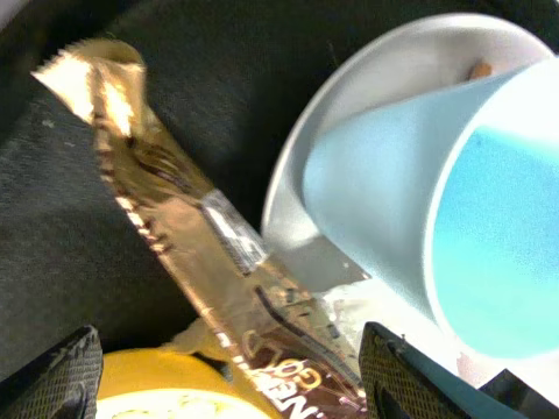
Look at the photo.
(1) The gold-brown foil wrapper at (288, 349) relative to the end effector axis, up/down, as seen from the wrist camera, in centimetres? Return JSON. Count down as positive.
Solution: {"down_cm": 2.0}
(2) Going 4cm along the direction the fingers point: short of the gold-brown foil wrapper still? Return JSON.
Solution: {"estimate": false}
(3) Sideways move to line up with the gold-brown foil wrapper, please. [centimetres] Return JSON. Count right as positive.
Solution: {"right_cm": 1.8}
